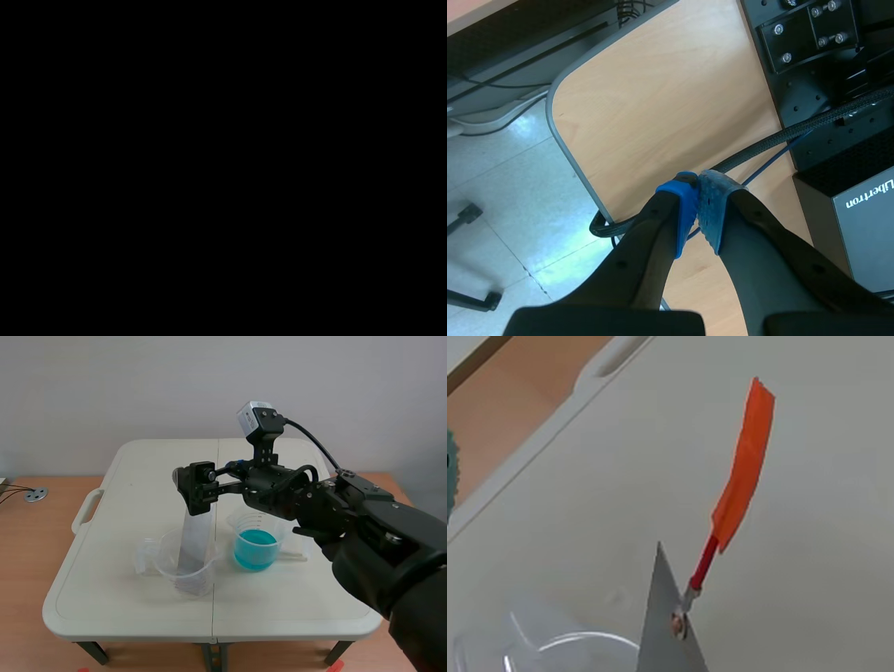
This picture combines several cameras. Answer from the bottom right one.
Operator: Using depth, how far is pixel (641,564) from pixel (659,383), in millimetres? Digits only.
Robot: 116
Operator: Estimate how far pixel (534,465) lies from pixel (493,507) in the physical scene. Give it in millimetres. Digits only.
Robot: 32
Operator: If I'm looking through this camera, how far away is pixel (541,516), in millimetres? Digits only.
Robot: 364
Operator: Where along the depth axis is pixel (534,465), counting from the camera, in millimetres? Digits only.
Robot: 387
